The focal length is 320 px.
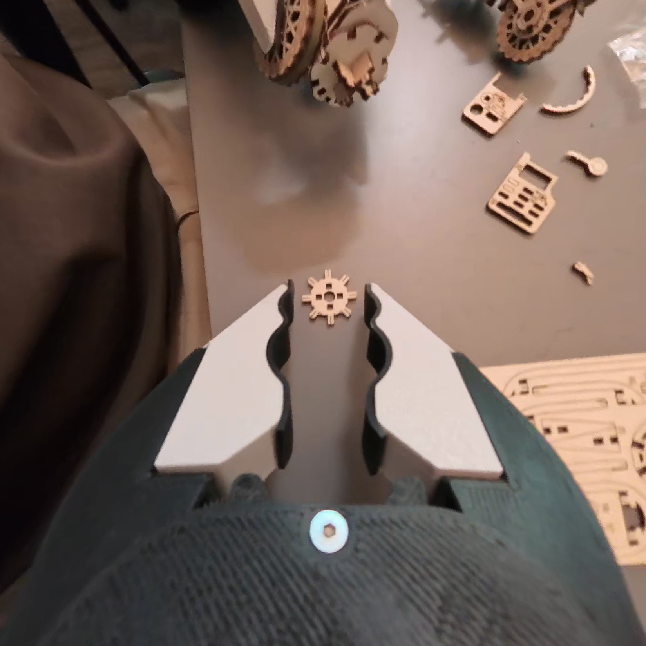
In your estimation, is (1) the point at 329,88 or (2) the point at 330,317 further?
(2) the point at 330,317

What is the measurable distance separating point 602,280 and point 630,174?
0.199ft

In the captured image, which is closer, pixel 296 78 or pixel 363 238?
pixel 296 78

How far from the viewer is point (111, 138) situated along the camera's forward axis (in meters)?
0.191

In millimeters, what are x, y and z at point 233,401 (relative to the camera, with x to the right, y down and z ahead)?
(-21, 19, 78)

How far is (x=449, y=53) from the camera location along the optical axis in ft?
0.581

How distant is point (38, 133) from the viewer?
16.3 centimetres

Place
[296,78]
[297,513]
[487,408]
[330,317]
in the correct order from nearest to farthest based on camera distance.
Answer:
[297,513], [487,408], [296,78], [330,317]

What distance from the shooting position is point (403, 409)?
7.5cm

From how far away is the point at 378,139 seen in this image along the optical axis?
0.176 m

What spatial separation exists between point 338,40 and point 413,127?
0.082 m

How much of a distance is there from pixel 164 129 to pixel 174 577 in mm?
321

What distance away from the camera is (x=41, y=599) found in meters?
0.049

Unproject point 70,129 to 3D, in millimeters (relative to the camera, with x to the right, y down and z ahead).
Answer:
(-146, -113, 185)

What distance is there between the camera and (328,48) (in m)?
0.110

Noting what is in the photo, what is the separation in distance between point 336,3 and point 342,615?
16.0 cm

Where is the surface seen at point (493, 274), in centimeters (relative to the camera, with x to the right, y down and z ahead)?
(9.0, -2.6, 16.2)

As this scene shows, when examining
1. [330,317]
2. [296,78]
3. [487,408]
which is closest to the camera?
[487,408]

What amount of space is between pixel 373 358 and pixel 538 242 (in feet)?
0.395

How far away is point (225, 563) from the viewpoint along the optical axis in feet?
0.158

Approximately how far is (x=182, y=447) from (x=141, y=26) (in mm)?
1543

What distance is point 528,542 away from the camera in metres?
0.052

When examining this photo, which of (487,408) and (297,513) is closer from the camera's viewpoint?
(297,513)
